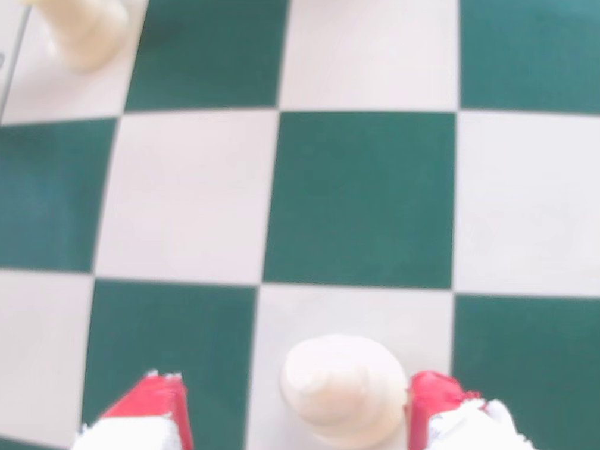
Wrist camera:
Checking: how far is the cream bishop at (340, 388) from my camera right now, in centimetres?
9.3 centimetres
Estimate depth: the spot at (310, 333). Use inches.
5.3 inches
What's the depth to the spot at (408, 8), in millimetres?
149 millimetres
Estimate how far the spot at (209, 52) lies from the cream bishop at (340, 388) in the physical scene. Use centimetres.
9.0 centimetres
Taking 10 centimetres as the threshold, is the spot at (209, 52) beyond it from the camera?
yep
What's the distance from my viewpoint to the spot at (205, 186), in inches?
5.8 inches
